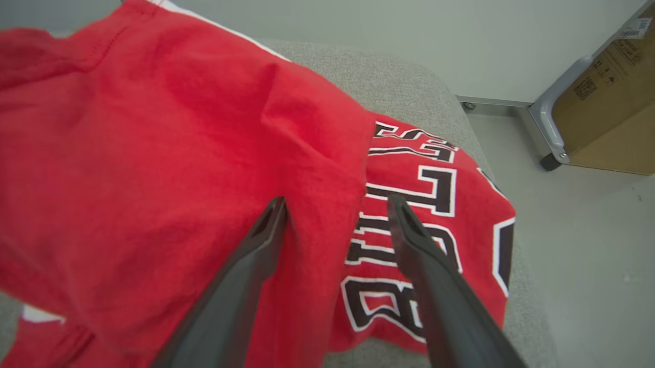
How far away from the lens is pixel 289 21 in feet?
1.694

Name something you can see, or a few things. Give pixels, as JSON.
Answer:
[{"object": "pale grey floor", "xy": [588, 229]}, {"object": "cardboard box", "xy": [609, 112]}, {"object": "plain wall", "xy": [383, 36]}, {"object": "garment", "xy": [154, 154]}]

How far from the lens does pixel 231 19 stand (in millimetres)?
504

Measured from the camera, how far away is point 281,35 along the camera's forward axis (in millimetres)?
539

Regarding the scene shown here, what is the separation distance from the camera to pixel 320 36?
54.9 cm
